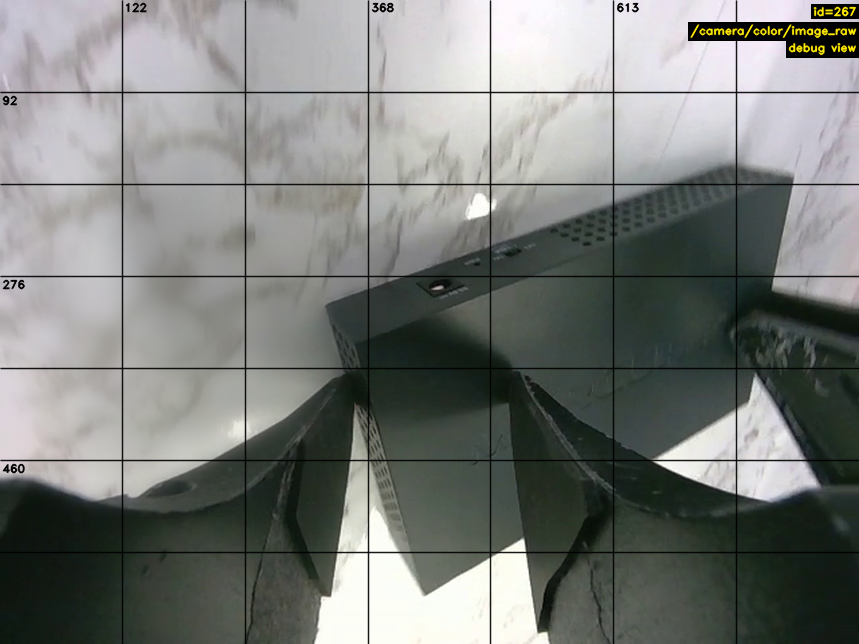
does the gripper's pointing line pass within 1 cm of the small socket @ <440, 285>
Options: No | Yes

No

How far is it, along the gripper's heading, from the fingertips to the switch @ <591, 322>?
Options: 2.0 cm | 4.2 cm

2.0 cm

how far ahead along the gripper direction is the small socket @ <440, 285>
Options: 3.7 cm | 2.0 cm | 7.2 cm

2.0 cm

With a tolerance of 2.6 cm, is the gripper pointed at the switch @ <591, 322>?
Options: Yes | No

No

